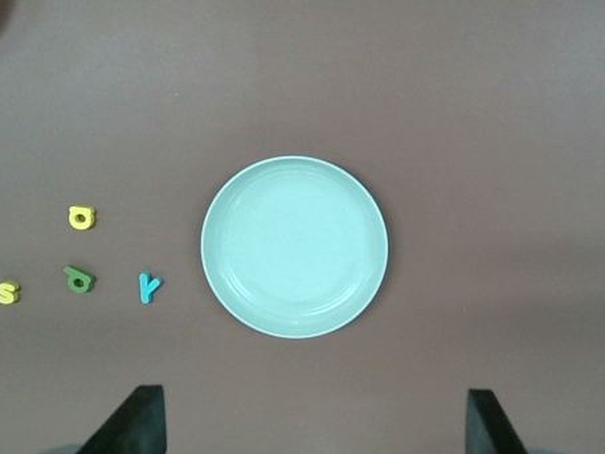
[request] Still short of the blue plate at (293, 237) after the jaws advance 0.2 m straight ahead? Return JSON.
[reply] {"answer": true}
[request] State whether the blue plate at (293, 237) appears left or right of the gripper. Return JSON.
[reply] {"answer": "left"}
